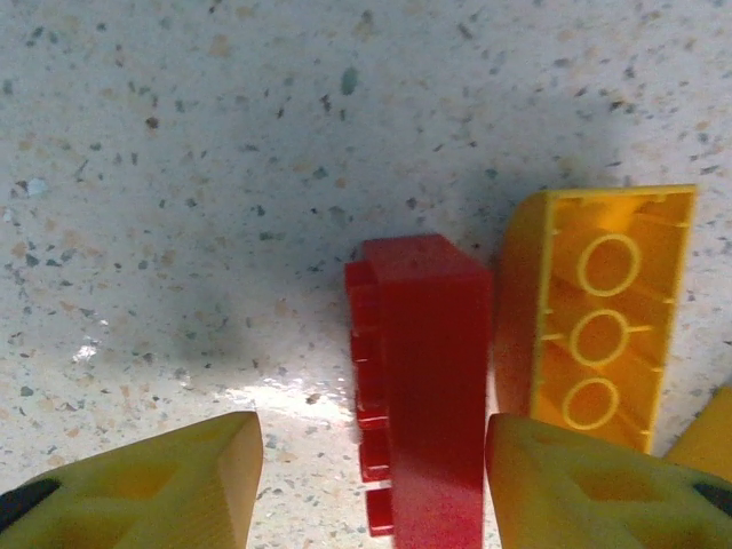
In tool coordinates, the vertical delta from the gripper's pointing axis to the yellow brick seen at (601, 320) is 1.9 centimeters up.
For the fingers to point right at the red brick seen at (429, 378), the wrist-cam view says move up.
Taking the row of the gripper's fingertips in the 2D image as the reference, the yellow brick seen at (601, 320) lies above it.
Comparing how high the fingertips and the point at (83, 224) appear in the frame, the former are lower.
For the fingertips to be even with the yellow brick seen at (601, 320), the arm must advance 1.6 centimeters.
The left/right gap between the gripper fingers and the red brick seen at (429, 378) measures 1.0 centimeters right.
